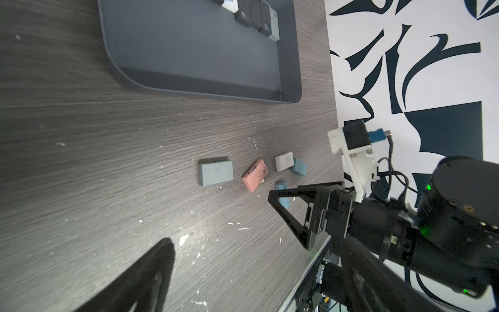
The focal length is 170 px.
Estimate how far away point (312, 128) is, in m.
0.434
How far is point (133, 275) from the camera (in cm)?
6.7
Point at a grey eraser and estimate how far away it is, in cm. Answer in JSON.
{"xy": [215, 173], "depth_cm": 21.5}
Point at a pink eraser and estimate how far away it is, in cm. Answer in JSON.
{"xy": [255, 175], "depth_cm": 26.5}
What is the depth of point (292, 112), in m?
0.369
